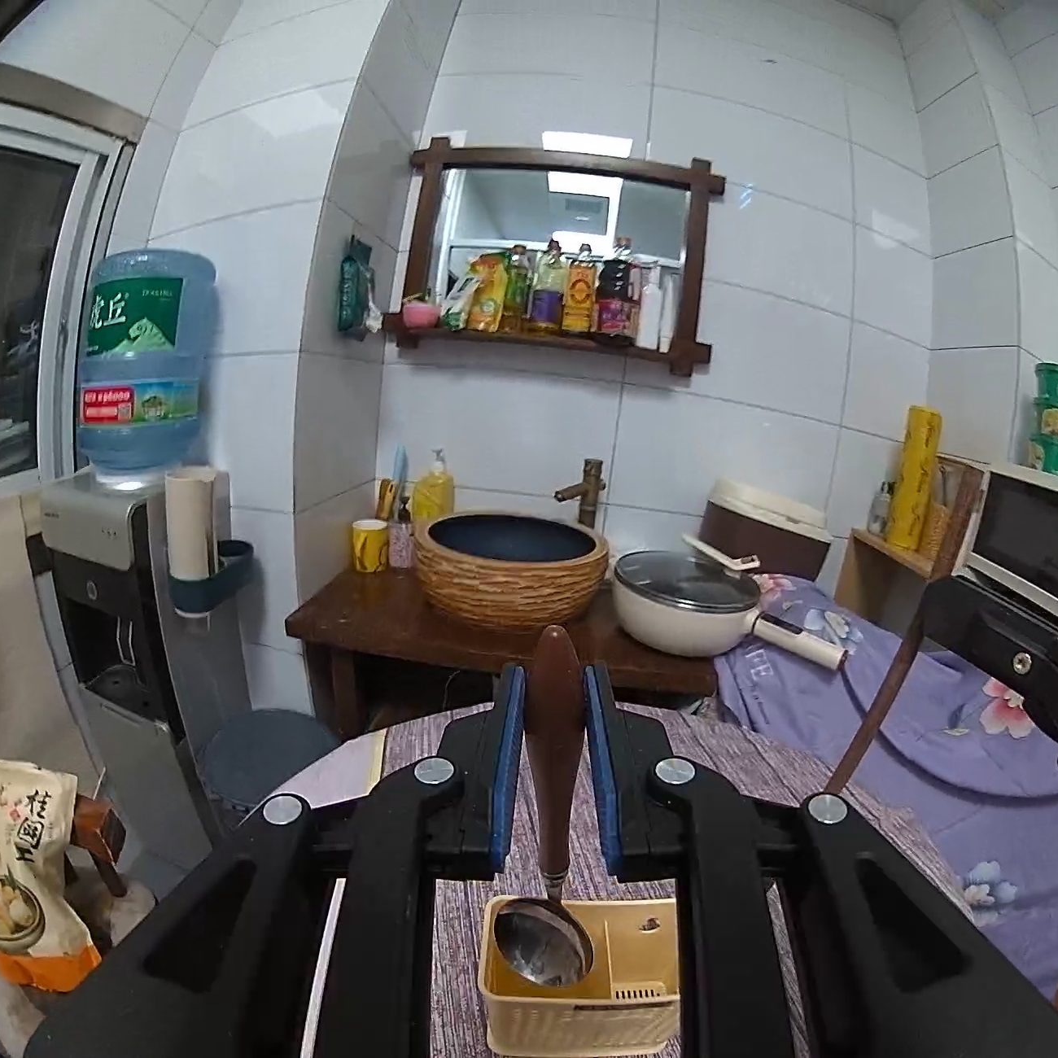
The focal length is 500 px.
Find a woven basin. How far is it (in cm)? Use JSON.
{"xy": [487, 567], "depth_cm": 81.9}
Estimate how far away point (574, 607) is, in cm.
91.3
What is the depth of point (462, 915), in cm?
34.7
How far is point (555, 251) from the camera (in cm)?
98.8
